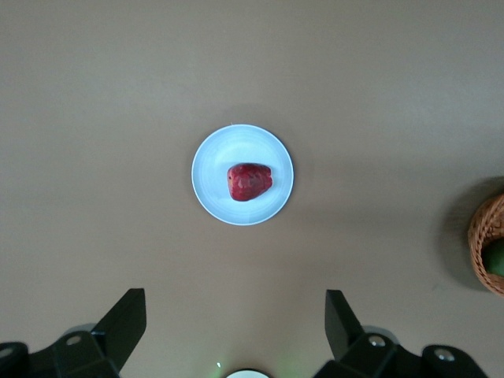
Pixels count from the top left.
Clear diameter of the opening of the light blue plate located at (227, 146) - 0.186 meters
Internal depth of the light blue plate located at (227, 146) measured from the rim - 0.016 meters
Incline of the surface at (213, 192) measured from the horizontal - 15°
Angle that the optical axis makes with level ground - 78°
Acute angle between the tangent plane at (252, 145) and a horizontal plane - 7°
